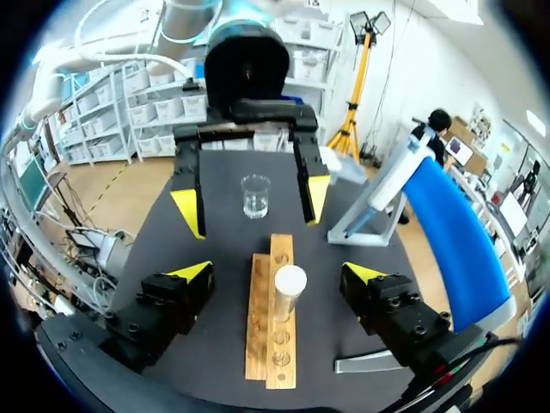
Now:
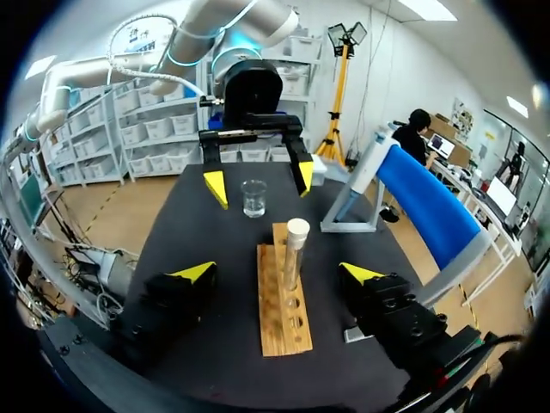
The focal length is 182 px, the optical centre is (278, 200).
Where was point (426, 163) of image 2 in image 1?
[444, 167]
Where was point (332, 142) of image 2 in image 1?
[347, 133]
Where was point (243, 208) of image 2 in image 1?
[243, 207]
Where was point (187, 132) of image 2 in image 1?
[198, 113]
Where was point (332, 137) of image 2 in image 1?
[348, 128]
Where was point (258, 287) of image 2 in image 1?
[249, 304]
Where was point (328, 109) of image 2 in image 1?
[346, 99]
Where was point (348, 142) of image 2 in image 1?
[364, 134]
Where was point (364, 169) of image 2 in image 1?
[390, 183]
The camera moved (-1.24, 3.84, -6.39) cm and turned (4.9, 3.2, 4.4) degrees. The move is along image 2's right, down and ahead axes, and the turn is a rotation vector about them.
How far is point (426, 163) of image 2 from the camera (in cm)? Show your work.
Same point in image 1: (444, 167)
Lens distortion: too large to triangulate
Estimated depth ≈ 122.7 cm
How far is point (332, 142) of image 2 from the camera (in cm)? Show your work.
Same point in image 1: (347, 133)
Lens distortion: too large to triangulate
Estimated depth ≈ 173.9 cm
